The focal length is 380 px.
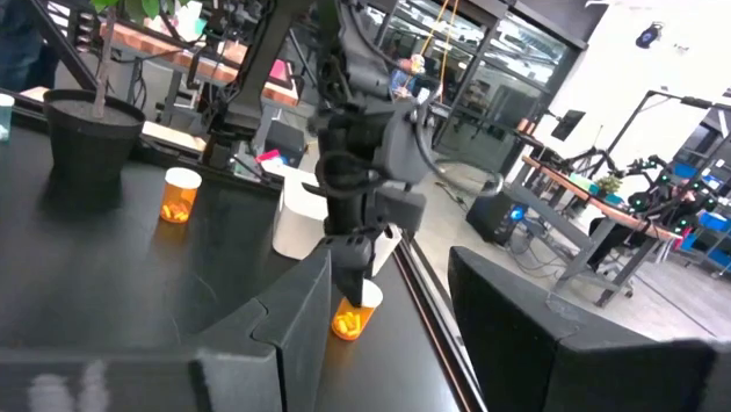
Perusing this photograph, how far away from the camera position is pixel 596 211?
3430 mm

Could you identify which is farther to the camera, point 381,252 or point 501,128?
point 501,128

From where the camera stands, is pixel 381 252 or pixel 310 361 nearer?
pixel 310 361

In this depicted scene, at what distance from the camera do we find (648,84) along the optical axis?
416.3 cm

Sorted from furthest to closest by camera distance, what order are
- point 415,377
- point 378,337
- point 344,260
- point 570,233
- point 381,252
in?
point 570,233 → point 381,252 → point 378,337 → point 415,377 → point 344,260

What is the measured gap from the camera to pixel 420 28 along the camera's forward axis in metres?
4.85

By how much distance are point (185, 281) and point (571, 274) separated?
3384 mm

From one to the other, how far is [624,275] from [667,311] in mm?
1015

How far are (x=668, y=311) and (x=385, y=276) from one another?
443.7 cm

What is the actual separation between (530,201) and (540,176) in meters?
0.34

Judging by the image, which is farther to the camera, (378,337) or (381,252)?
(381,252)

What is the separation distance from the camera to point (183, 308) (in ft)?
1.33

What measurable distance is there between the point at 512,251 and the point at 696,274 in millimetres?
3714

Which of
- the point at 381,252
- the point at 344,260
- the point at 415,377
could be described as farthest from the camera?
the point at 381,252

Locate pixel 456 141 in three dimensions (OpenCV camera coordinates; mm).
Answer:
(1296, -927, 5401)

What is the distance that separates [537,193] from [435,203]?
101.4 cm

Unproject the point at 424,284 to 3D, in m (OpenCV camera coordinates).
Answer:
(0.099, 0.133, 0.643)

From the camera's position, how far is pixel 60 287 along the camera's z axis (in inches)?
14.38

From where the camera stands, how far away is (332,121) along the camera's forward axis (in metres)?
0.39

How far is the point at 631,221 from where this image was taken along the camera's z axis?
2843 millimetres

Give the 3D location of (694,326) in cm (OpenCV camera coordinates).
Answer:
(319.6, 117.2, 368.5)

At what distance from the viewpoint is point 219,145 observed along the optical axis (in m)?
0.67

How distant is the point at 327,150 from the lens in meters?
0.40
